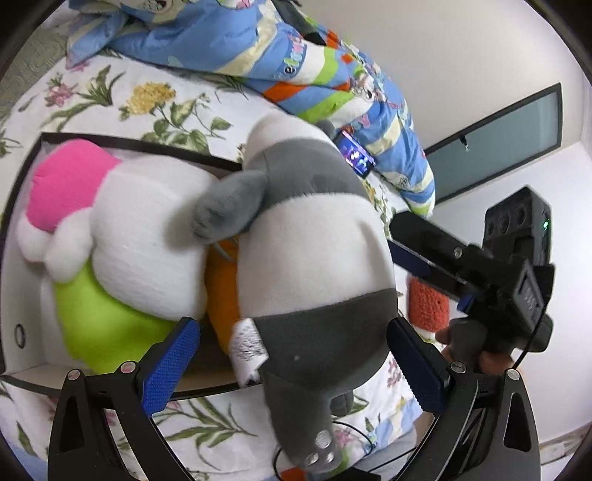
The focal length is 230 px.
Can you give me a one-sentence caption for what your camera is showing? A gripper reaches around a stuffed toy beside an open box on a flowery bed.
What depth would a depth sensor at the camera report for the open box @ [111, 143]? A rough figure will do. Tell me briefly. 14 cm.
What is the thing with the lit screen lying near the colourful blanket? It looks like a smartphone.
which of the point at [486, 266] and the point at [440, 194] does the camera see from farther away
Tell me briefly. The point at [440, 194], by depth.
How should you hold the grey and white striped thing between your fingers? Gently, around its soft middle.
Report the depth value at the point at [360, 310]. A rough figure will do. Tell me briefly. Roughly 11 cm.
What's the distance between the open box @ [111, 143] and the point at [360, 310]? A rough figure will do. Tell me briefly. ~24 cm
